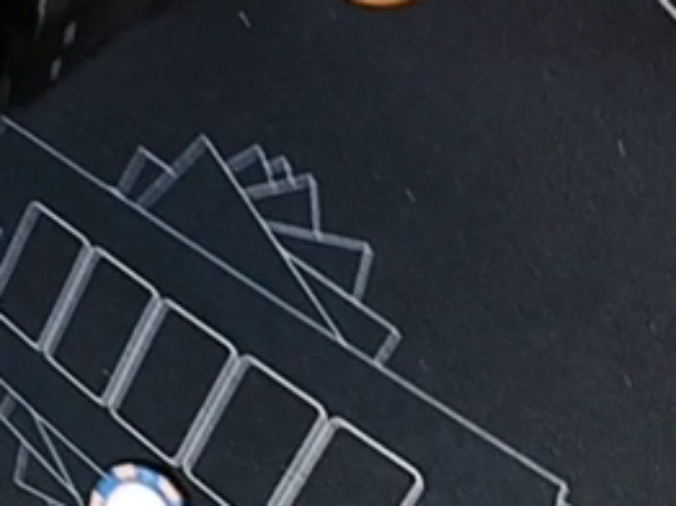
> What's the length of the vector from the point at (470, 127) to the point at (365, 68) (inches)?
The point at (470, 127) and the point at (365, 68) are 1.5 in apart.
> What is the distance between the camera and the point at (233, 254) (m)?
The distance between the lens and the point at (233, 254) is 0.278 m.
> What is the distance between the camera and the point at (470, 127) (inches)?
Seen from the camera, the point at (470, 127) lies at a depth of 9.9 in.
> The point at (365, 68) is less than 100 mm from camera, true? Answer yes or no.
no
